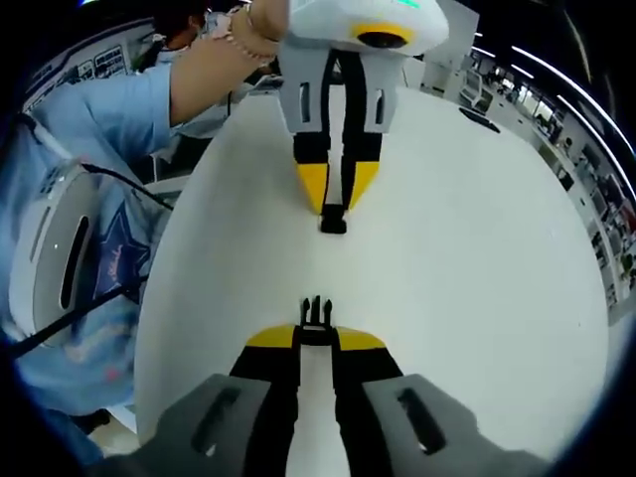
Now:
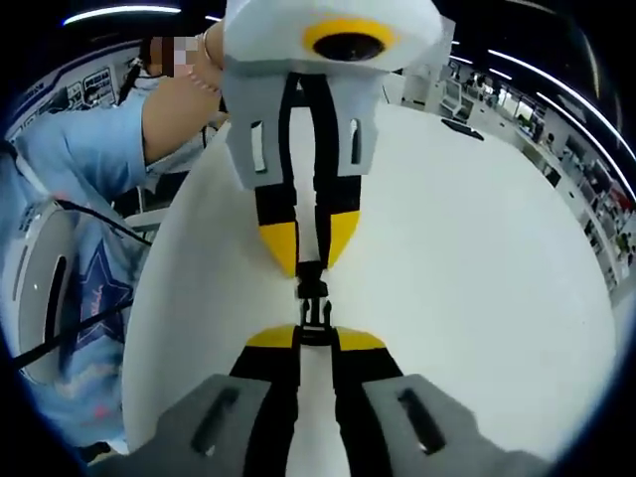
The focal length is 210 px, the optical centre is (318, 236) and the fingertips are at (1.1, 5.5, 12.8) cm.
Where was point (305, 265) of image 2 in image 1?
[329, 206]
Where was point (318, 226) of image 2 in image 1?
[343, 173]
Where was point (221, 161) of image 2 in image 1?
[253, 120]
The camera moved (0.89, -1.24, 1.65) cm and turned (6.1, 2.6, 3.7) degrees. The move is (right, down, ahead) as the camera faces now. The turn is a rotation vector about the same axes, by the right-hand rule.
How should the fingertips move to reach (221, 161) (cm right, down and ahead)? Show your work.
Match in image 1: (253, 120)
Lens distortion: too large to triangulate
Estimated depth ≈ 25.2 cm
Right of the camera ≈ -13.3 cm
Down from the camera ≈ -10.3 cm
Offset = (right, down, depth) − fingertips = (-13.3, -10.3, 25.2) − (1.1, 5.5, 12.8) = (-14.4, -15.8, 12.4) cm
If I closed now, would that point be between the fingertips? no
